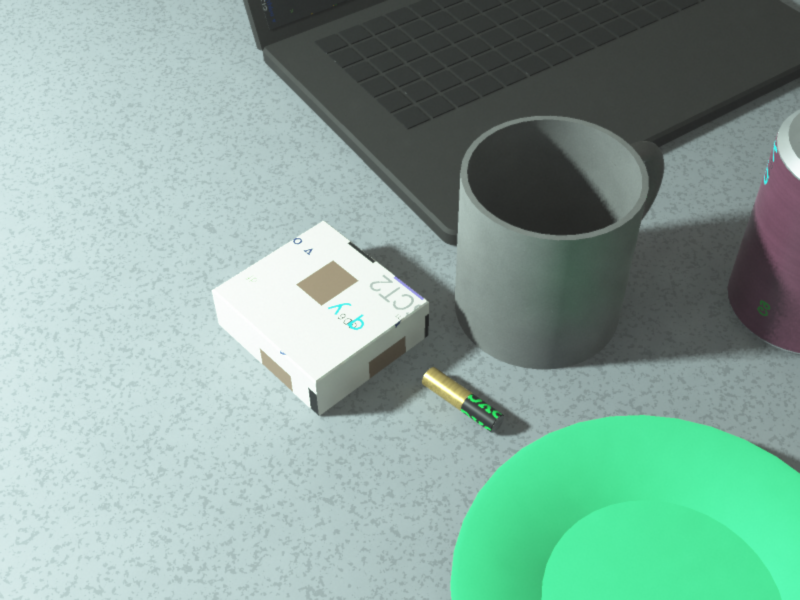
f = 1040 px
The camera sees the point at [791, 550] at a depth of 44.8 cm.
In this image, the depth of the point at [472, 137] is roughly 63.1 cm.
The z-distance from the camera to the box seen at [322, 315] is 51.6 cm.
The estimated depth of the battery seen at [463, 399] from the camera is 50.3 cm.
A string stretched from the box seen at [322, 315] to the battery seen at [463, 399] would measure 8.1 cm.
